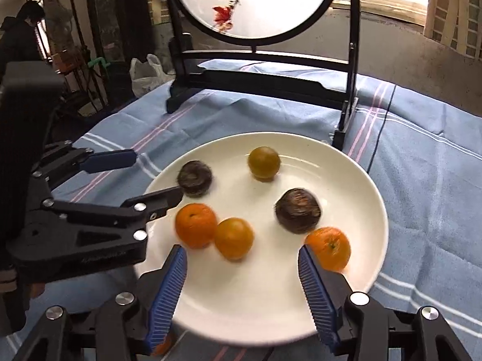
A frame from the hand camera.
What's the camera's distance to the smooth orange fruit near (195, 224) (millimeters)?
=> 229mm
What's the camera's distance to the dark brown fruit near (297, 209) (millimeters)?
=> 239mm
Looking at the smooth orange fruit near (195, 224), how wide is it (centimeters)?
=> 4.1cm
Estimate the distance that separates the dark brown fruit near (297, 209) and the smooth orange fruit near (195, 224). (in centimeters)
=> 9.8cm
